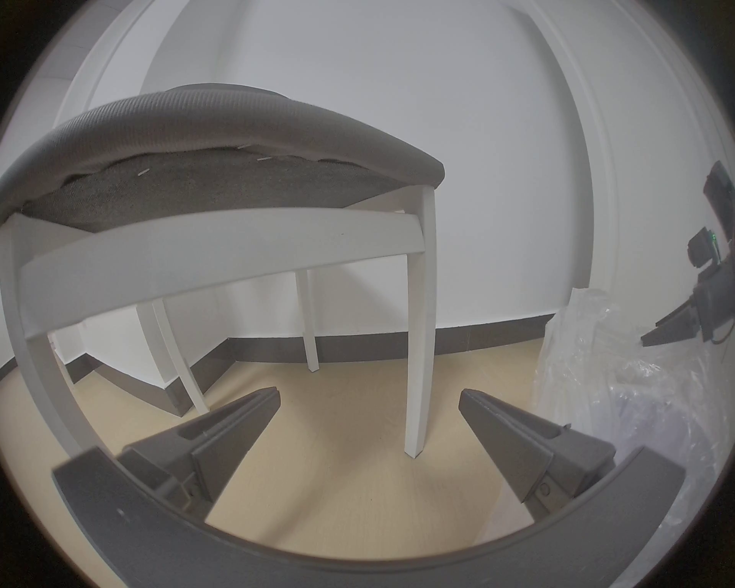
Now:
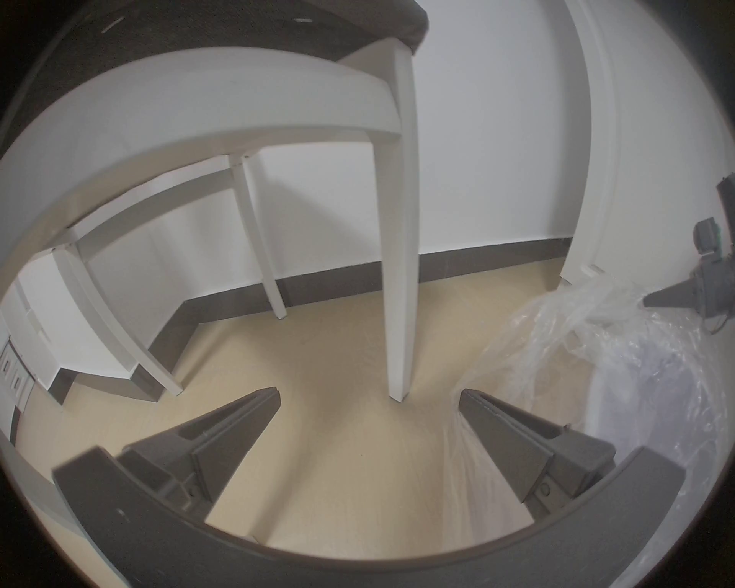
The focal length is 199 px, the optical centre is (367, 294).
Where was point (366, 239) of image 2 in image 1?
[398, 312]
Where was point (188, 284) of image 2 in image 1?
[235, 324]
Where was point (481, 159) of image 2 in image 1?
[499, 243]
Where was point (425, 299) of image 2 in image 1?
[446, 369]
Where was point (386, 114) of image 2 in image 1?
[416, 239]
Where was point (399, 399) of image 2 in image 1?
[412, 455]
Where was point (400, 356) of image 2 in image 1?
[417, 410]
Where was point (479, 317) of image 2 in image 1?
[496, 388]
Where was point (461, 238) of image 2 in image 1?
[482, 314]
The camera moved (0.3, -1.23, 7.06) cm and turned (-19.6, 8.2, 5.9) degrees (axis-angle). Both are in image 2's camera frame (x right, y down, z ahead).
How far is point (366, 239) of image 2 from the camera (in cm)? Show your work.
Match in image 1: (398, 312)
Lens distortion: small
With the camera's turn undone = (398, 312) rotated by (19.6, -8.2, -5.9) degrees = (368, 241)
Shift in x = 368 - 366 = 2 px, too small to triangulate
Estimated depth: about 49.0 cm
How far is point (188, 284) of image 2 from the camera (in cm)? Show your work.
Match in image 1: (235, 324)
Lens distortion: too large to triangulate
Estimated depth: about 45.0 cm
